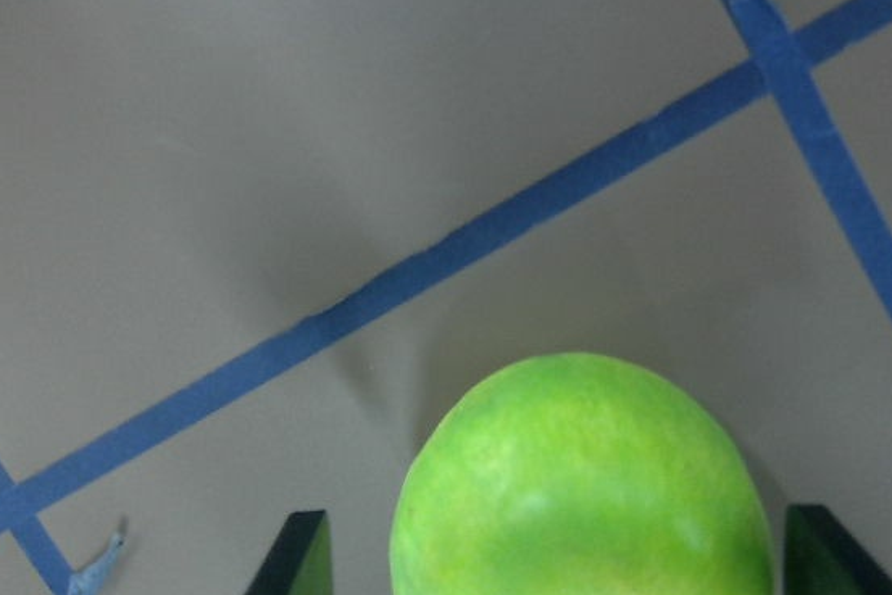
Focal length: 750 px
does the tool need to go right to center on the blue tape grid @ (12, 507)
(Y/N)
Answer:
N.
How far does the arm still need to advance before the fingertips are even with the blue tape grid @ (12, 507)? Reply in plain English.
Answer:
About 4.7 cm, forward only.
